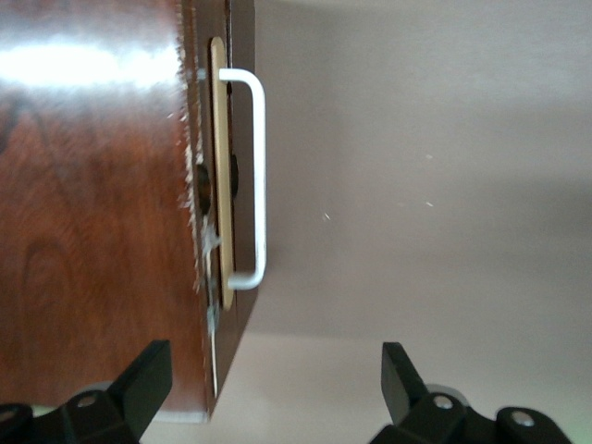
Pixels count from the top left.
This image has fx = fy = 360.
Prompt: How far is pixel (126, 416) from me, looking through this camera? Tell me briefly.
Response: Maybe 11.2 cm.

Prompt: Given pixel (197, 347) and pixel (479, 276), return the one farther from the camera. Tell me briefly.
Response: I'd go with pixel (479, 276).

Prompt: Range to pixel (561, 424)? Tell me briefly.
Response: Somewhere near 50.6 cm.

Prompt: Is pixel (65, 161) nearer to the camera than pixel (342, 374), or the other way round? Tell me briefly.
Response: Going with pixel (65, 161).

